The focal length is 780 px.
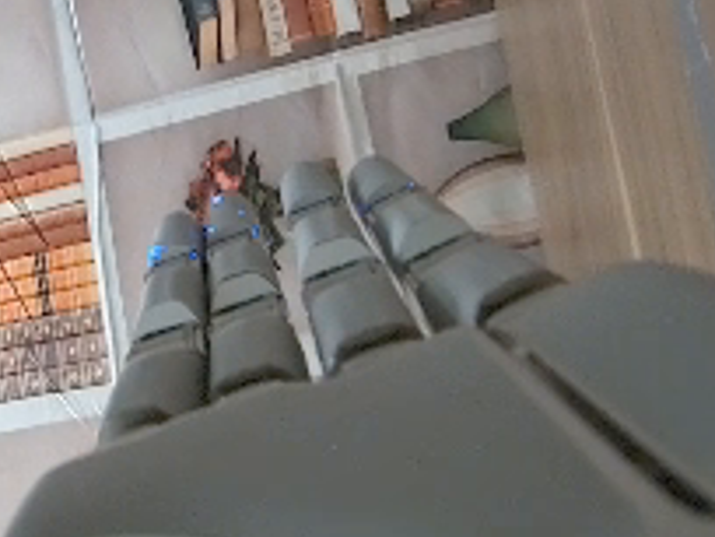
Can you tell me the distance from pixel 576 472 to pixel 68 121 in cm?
56.3

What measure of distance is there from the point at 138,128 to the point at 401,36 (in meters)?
0.20

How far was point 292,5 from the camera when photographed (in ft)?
1.86

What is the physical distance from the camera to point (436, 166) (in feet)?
1.87

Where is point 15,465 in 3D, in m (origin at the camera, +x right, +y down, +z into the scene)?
(-0.257, 0.139, 0.558)

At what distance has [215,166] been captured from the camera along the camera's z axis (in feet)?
1.85

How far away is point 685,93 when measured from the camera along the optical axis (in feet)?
1.11

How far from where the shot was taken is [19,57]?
1.846 feet

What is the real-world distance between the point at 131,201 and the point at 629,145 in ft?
1.08

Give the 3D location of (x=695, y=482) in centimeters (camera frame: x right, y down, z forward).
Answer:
(2.1, 1.3, 6.3)

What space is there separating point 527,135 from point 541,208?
0.04 meters

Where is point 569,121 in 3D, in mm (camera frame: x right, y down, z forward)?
(108, -76, 471)

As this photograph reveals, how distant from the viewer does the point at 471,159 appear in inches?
22.52

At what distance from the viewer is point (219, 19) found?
566 mm

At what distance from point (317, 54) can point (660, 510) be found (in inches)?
20.92

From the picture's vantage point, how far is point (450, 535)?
0.198ft

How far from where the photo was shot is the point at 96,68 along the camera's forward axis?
22.20 inches
